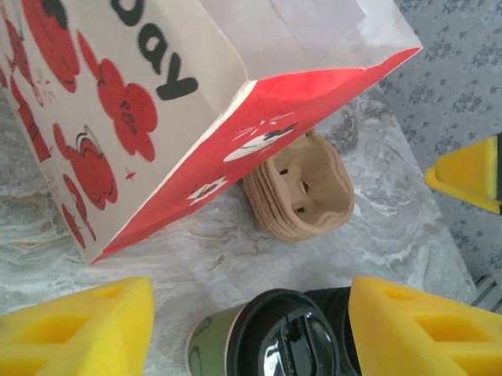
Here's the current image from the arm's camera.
Q: Along the approach axis only, how far from the fingertips to the bag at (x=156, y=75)?
A: Approximately 3.8 centimeters.
Q: Which way should you move, and how far in each direction, so you point directly at the bag?
A: Left by 3.0 centimeters / up by 5.2 centimeters.
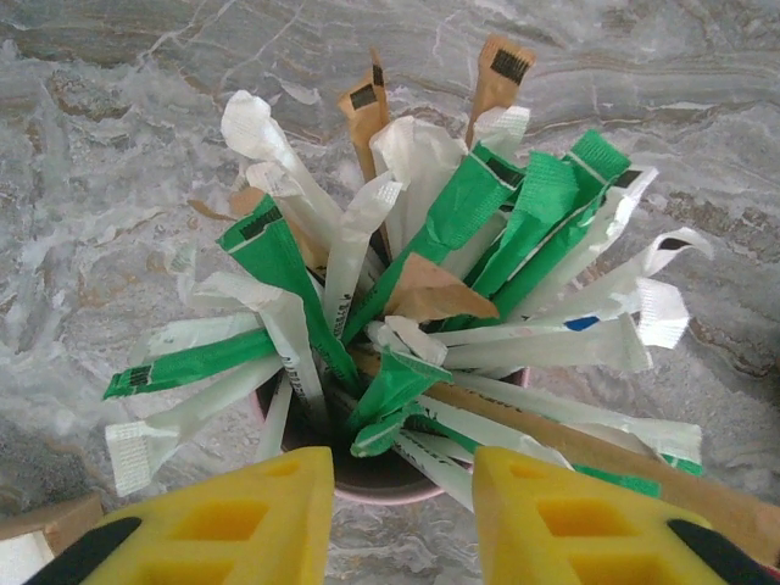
Q: Along the approach axis only, how far from the fingertips to the green sachet at (x=185, y=366)?
A: Approximately 2.4 centimeters.
Q: Which way should you move, and how far in each direction, so you point directly at the green sachet at (x=185, y=366)?
A: Left by 5.1 centimeters / up by 0.8 centimeters.
